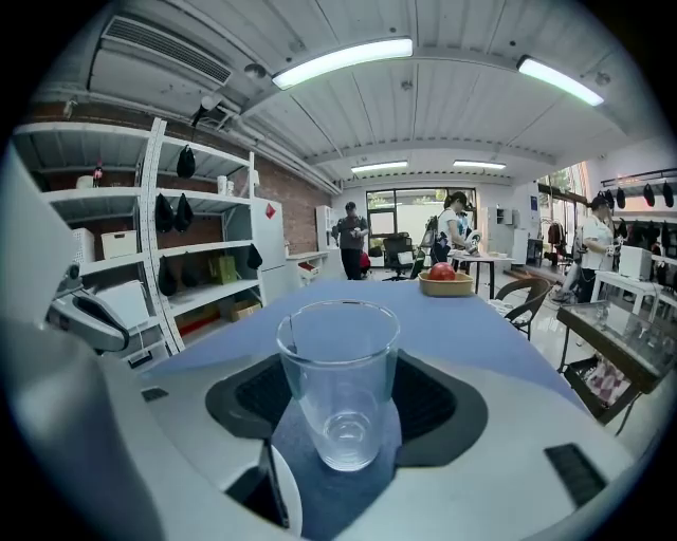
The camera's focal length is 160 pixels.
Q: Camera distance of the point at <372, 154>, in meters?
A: 3.118 meters
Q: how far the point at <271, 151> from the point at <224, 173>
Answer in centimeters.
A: 102.3 centimeters
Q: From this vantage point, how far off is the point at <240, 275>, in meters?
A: 1.701 meters
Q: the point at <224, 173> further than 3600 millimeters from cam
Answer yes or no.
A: no
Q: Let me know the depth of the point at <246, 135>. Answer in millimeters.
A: 1639 millimeters
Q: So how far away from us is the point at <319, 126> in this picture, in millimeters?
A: 2021 millimeters
